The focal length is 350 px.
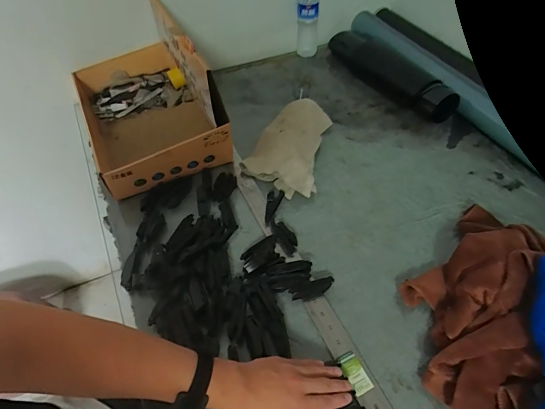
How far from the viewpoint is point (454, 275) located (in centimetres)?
59.2

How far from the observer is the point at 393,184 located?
805mm

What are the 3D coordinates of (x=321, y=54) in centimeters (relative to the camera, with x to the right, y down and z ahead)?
(17.5, -53.4, 123.0)

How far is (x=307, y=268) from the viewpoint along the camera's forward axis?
628mm

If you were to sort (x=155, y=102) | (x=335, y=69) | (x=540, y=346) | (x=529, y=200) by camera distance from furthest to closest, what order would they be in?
(x=335, y=69) → (x=155, y=102) → (x=529, y=200) → (x=540, y=346)

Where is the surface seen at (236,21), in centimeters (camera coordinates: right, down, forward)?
(-11.1, -56.6, 106.9)

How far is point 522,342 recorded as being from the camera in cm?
49.8

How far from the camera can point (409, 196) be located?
787 millimetres

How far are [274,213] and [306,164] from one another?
0.142m

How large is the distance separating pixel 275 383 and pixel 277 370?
19 millimetres

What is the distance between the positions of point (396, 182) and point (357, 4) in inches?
35.30

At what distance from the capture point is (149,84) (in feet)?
3.276

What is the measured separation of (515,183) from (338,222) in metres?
0.461

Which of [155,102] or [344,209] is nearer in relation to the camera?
[344,209]

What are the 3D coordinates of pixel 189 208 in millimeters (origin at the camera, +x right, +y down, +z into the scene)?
(-171, 9, 713)

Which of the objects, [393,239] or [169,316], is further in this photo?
[393,239]

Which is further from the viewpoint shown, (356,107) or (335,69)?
(335,69)

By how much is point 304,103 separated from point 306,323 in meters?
0.570

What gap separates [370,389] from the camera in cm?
52.2

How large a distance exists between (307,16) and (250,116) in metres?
0.411

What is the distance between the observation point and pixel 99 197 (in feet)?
2.507

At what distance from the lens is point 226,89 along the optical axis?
1028 mm

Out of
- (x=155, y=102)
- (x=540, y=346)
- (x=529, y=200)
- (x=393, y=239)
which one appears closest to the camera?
(x=540, y=346)
